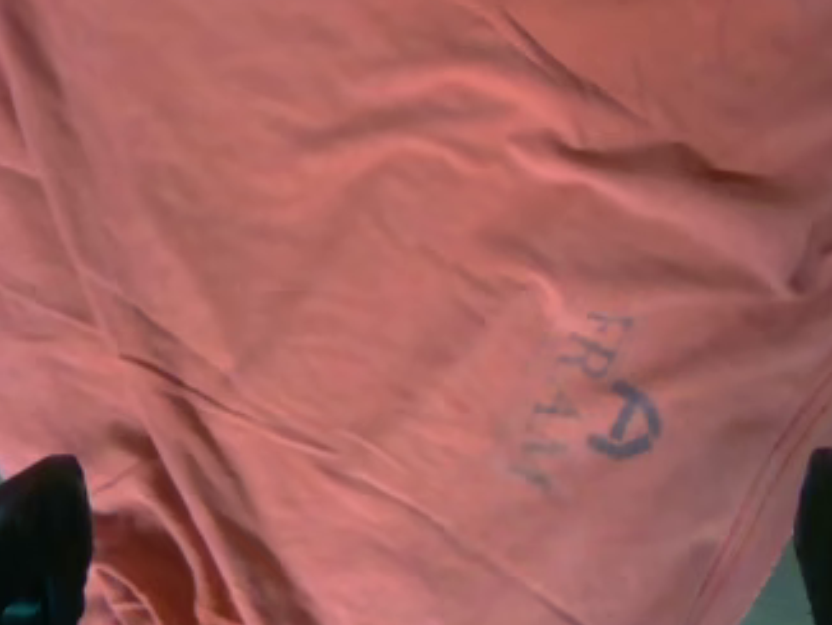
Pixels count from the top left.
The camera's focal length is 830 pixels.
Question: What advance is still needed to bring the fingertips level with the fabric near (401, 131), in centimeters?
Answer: Roughly 30.7 centimeters ahead of the tips.

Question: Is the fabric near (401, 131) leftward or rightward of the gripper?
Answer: Looks like left.

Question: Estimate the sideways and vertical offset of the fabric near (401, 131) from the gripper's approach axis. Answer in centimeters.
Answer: Go 1.9 centimeters left and 5.8 centimeters down.

